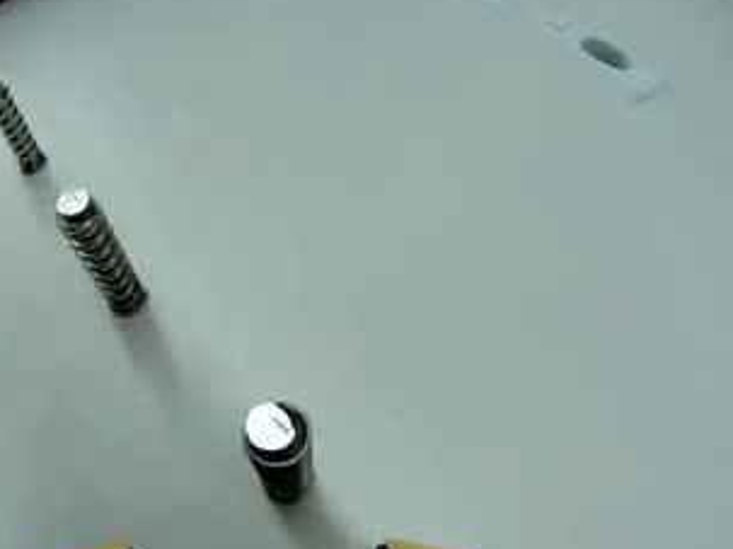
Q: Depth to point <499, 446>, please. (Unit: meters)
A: 0.162
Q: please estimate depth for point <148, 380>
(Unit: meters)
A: 0.166
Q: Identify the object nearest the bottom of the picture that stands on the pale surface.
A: It is a short, dark cylinder with a shiny, light-colored top.
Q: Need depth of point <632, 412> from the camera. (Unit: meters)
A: 0.172
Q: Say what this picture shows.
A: Two spring-like metal pieces and a dark cylinder with a shiny top stand on a pale surface, with a whitish elongated object in the background.
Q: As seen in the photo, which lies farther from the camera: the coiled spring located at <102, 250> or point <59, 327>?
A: point <59, 327>
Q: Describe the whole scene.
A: A plain, pale grey-green surface fills most of the view, with two coiled metal pieces at the left and a dark cylinder with a bright top near the bottom. A whitish elongated object with a dark oval on it lies at the upper right. Small bits of yellow show along the bottom edge, probably the tips of the gripper.
